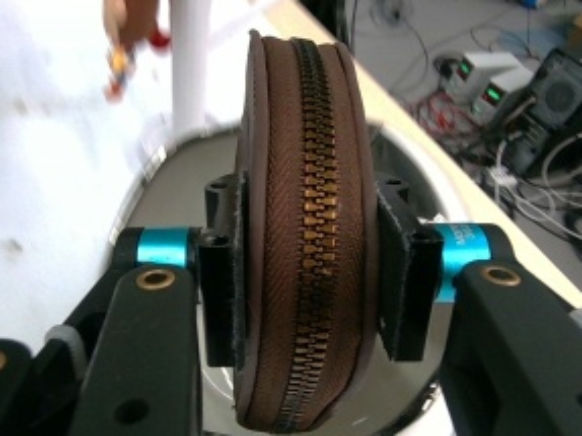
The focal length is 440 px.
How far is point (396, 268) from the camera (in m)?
0.09
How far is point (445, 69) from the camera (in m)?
1.75
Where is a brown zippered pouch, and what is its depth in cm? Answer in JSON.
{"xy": [305, 159], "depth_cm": 9.2}
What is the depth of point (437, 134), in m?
1.48
